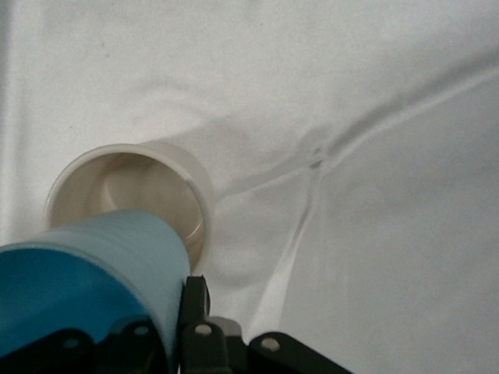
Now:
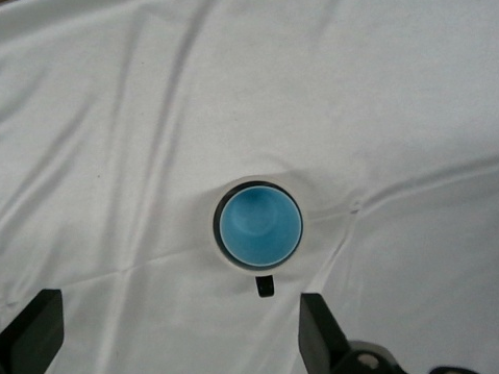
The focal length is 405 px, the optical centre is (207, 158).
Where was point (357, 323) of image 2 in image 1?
[349, 331]
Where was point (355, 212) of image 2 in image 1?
[318, 164]
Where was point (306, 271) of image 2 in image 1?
[258, 268]
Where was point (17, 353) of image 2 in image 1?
on the gripper
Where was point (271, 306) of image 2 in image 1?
hidden
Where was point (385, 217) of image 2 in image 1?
[367, 164]
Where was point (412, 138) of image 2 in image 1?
[389, 29]
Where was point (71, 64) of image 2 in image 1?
out of view
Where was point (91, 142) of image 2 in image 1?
out of view
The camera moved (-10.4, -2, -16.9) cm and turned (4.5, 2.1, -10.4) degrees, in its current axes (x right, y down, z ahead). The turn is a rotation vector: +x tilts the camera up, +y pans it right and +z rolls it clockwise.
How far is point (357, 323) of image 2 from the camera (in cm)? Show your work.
Same point in image 1: (349, 331)
Lens distortion: small
Without the rotation = (349, 331) rotated by (-4.5, -2.1, 10.4) degrees = (301, 390)
Disparity in y = 390 - 323 = 67 px
Pixels from centre = 390 - 158 = 232 px
Depth = (focal length * move down - pixels from centre * move ahead) / disparity = (405 * (-2) - 232 * (-16.9)) / 67 = (-810 - (-3920.8)) / 67 = 3110.8 / 67 = 46.4 cm
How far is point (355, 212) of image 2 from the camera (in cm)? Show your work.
Same point in image 1: (318, 164)
Lens distortion: small
Without the rotation = (318, 164) rotated by (-4.5, -2.1, 10.4) degrees = (297, 214)
Disparity in x = 297 - 355 = -58 px
Pixels from centre = 297 - 207 = 90 px
Depth = (focal length * move right - pixels from centre * move ahead) / disparity = (405 * (-10.4) - 90 * (-16.9)) / (-58) = (-4212 - (-1521)) / (-58) = -2691 / (-58) = 46.4 cm
